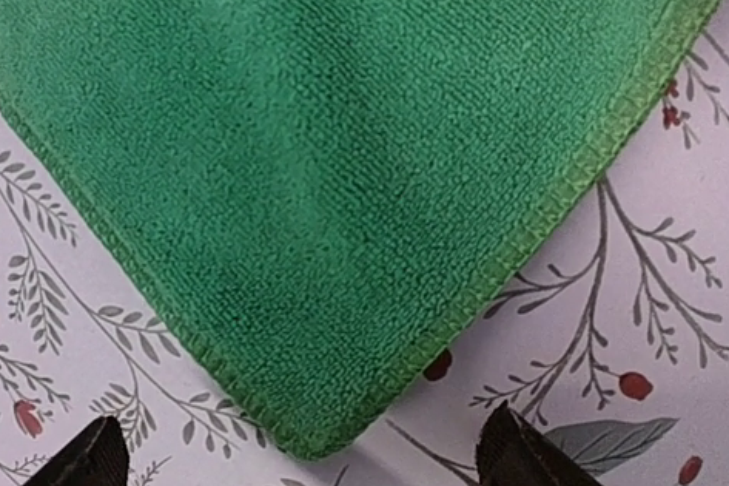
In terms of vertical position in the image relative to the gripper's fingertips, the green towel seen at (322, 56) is further up.
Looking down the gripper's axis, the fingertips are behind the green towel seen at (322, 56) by 2.9 cm.
